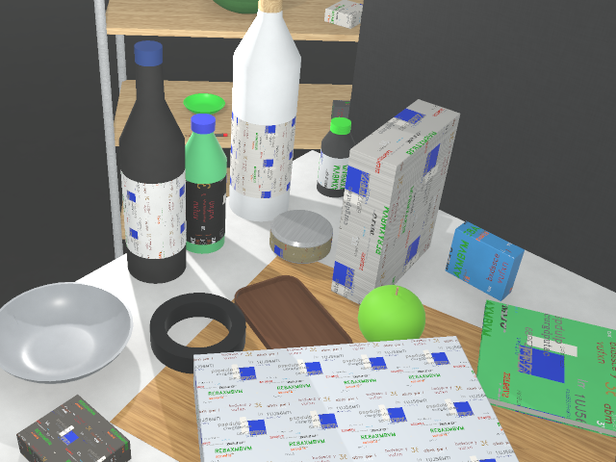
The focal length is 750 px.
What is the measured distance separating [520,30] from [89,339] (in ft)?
2.341

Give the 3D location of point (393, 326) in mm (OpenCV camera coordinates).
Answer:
(95, 107, 837)

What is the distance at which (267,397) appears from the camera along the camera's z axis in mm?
738

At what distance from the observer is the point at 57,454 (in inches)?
27.16

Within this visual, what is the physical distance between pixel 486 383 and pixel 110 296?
0.441m

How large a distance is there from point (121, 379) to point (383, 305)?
300 mm

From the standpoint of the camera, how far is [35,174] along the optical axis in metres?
2.490

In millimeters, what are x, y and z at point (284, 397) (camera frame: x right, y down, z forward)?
(-23, 164, 740)

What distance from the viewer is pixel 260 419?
28.14 inches

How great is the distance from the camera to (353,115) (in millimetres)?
1314

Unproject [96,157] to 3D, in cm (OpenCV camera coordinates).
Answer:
(-74.5, -26.0, 261.2)

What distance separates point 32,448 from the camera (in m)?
0.693

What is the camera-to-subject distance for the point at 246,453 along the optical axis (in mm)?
681

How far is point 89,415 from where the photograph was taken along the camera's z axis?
0.730 m

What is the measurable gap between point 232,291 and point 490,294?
0.333 m

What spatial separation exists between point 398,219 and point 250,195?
9.68 inches

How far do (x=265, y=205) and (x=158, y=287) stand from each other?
0.205 meters

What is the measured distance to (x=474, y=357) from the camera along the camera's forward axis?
886 millimetres
